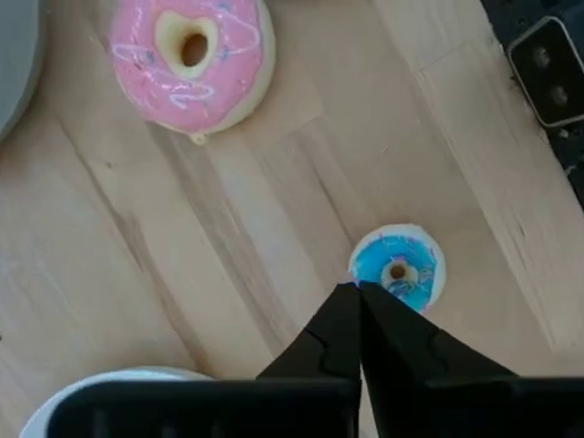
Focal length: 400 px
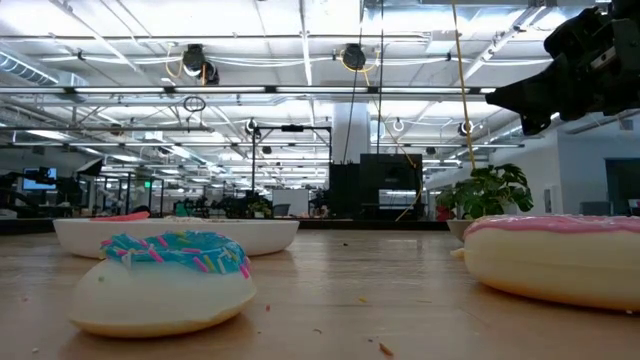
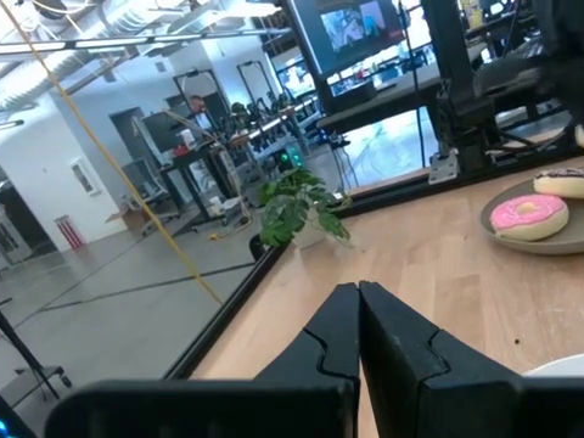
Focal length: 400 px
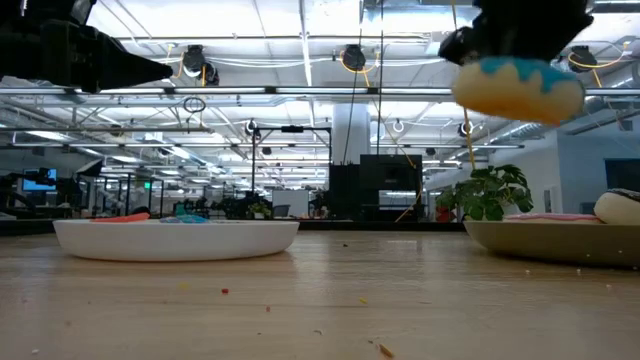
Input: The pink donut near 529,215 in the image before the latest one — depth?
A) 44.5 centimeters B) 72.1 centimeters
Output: A
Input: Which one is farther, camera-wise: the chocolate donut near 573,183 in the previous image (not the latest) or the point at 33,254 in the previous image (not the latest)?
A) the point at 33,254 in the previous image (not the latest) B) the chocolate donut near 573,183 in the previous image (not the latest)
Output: A
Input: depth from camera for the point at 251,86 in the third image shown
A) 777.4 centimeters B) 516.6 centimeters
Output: B
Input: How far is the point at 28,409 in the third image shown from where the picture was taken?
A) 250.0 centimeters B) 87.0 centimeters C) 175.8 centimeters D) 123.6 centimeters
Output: A
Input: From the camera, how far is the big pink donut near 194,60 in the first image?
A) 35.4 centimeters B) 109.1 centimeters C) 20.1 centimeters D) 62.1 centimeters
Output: C
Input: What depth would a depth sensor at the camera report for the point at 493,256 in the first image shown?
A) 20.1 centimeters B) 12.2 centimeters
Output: A
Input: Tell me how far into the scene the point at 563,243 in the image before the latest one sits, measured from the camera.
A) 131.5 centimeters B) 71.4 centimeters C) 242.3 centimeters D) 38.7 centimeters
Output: D
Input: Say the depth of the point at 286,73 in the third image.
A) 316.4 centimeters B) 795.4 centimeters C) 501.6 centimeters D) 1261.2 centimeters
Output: C
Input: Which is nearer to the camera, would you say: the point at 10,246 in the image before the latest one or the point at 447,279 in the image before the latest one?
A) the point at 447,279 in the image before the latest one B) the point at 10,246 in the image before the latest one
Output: A
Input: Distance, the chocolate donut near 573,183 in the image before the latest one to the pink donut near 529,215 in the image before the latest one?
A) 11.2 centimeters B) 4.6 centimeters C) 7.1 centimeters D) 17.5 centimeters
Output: C
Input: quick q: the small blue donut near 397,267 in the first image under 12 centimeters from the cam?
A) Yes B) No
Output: B
